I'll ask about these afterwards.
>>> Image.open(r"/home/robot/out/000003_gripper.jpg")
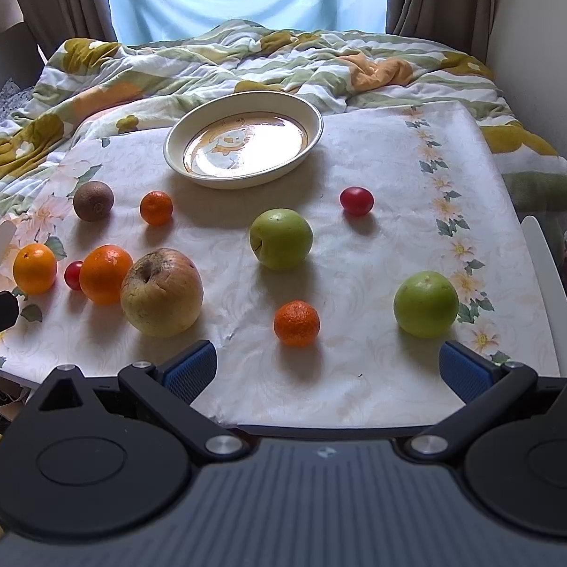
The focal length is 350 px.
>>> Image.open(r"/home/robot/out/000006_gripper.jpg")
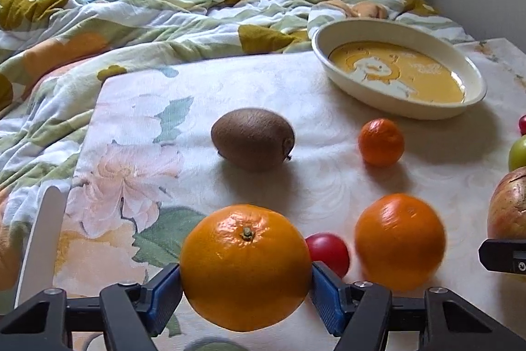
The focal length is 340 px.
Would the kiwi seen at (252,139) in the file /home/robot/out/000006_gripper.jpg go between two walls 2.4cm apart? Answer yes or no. no
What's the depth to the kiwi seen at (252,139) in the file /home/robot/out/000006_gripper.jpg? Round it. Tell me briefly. That's 23cm.
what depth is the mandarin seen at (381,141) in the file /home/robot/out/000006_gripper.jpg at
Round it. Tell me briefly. About 24cm.
